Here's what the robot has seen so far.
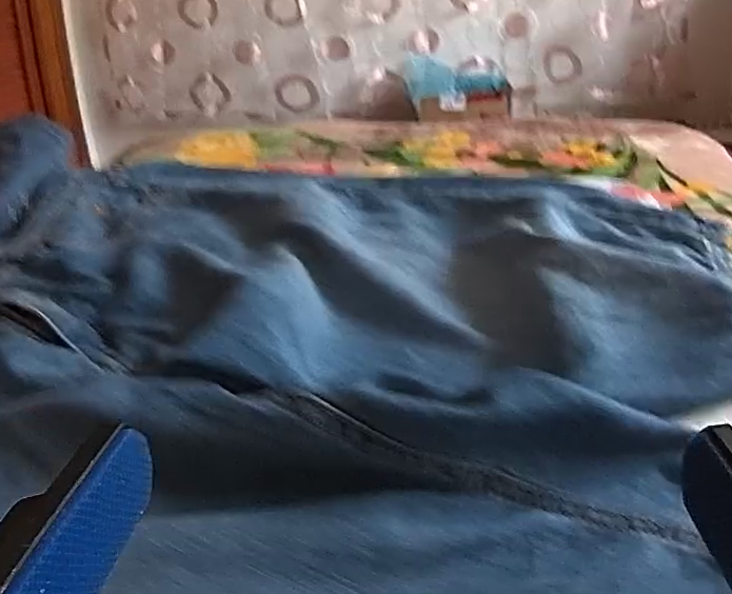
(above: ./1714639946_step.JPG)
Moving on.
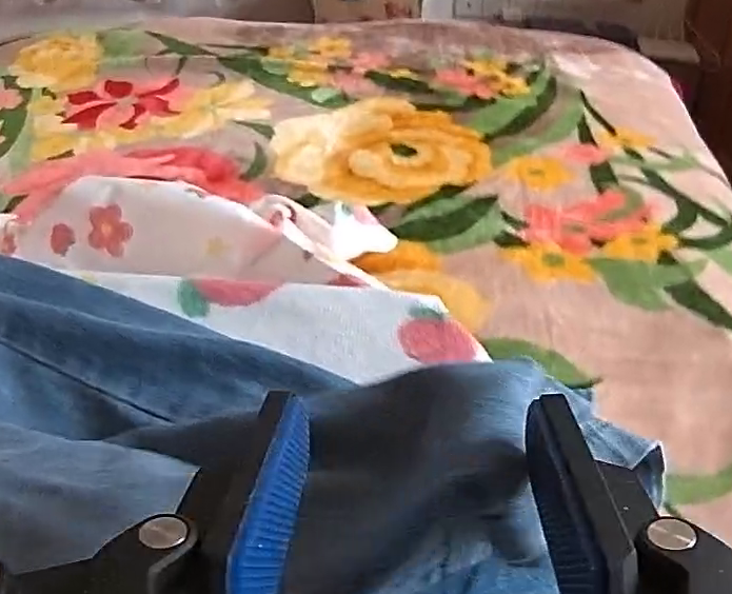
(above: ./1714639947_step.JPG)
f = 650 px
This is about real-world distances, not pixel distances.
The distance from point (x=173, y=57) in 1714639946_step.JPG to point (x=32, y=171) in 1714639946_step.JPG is 190 cm.
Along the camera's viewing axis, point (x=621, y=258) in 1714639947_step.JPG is 66 cm out.
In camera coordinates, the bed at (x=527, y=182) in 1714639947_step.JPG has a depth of 77 cm.
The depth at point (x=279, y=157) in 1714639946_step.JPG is 125 cm.
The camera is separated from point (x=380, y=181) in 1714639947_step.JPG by 78 cm.
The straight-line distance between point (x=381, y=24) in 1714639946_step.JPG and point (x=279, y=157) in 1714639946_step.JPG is 100 cm.
